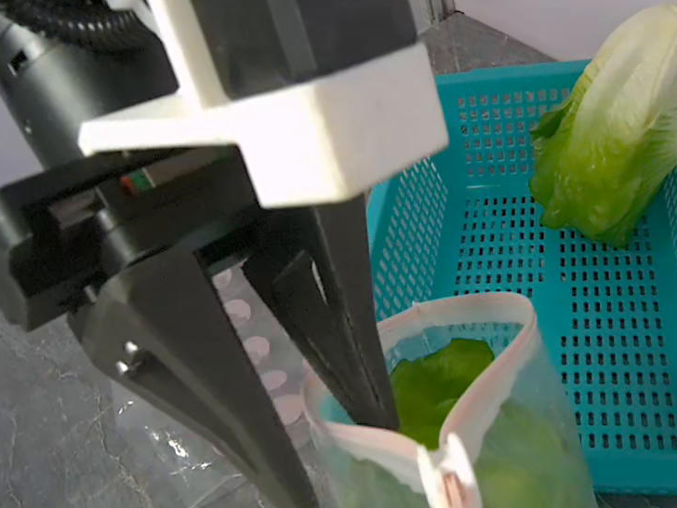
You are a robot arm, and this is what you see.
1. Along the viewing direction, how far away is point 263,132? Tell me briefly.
Relative to the camera, point 263,132 sits at a depth of 11.0 cm.
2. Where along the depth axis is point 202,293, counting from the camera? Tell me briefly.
Measured from the camera, point 202,293 is 16.3 cm away.
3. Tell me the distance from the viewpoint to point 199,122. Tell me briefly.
Point 199,122 has a depth from the camera of 12.1 cm.
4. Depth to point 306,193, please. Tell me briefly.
The depth of point 306,193 is 10.8 cm.
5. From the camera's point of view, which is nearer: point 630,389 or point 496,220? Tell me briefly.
Of point 630,389 and point 496,220, the lower depth value goes to point 630,389.
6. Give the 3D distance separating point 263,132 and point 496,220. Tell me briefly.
The estimated distance from point 496,220 to point 263,132 is 48.7 cm.
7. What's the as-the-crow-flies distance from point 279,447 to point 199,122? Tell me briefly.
A straight line from point 279,447 to point 199,122 would be 8.5 cm long.
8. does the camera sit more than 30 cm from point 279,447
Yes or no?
no
